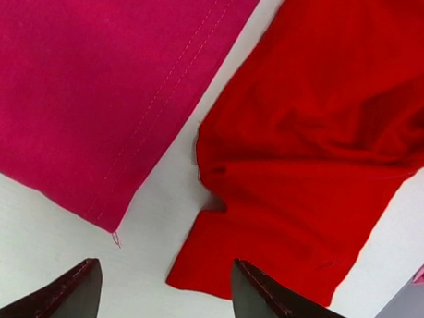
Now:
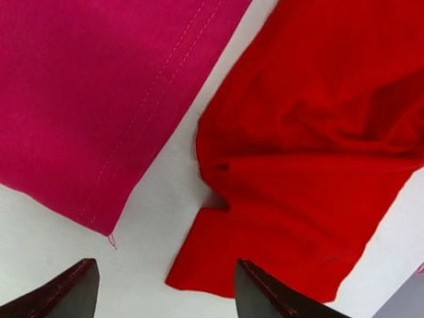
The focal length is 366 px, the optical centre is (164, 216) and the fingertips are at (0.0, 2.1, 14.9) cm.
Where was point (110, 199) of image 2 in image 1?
[116, 199]
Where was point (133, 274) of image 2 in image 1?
[135, 272]
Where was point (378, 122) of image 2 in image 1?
[367, 132]
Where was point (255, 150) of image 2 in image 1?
[251, 155]
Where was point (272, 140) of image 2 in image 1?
[267, 147]
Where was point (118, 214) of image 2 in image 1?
[123, 213]
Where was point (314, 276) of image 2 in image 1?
[310, 280]
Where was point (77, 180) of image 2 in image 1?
[85, 180]
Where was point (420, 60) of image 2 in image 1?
[402, 74]
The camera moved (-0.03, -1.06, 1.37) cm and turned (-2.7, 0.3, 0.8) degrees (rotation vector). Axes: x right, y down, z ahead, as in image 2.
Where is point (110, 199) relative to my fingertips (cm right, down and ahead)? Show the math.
In image 1: (116, 199)
Lens distortion: small
With the camera's turn undone = (116, 199) rotated by (2.7, -0.3, -0.8) degrees = (114, 182)
Shift in y = 182 − 199 = -17 px
Pixels from centre = 182 − 216 = -34 px
Depth = (focal length × move down − pixels from centre × move ahead) ÷ shift = (366 × (-1.06) − (-34) × 1.37) ÷ (-17) = (-387.96 − (-46.58)) ÷ (-17) = -341.38 ÷ (-17) = 20.1 cm
Right of the camera = (x − centre x) × depth ÷ focal length = (110 − 164) × 20.1 ÷ 366 = -3.0 cm
Down from the camera = (y − centre y) × depth ÷ focal length = (199 − 216) × 20.1 ÷ 366 = -0.9 cm
Offset = (right, down, depth) − fingertips = (-3.0, -0.9, 20.1) − (0.0, 2.1, 14.9) = (-3.0, -3.0, 5.2) cm
If I closed now, would that point be between the fingertips? no
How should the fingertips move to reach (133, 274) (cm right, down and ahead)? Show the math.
In image 1: (135, 272)
Lens distortion: small
With the camera's turn undone = (135, 272) rotated by (2.7, -0.3, -0.8) degrees = (134, 255)
Shift in y = 255 − 274 = -19 px
Pixels from centre = 255 − 216 = 39 px
Depth = (focal length × move down − pixels from centre × move ahead) ÷ shift = (366 × (-1.06) − 39 × 1.37) ÷ (-19) = (-387.96 − 53.43) ÷ (-19) = -441.39 ÷ (-19) = 23.2 cm
Right of the camera = (x − centre x) × depth ÷ focal length = (133 − 164) × 23.2 ÷ 366 = -2.0 cm
Down from the camera = (y − centre y) × depth ÷ focal length = (274 − 216) × 23.2 ÷ 366 = 3.7 cm
Offset = (right, down, depth) − fingertips = (-2.0, 3.7, 23.2) − (0.0, 2.1, 14.9) = (-2.0, 1.6, 8.3) cm
If I closed now, would that point be between the fingertips? no
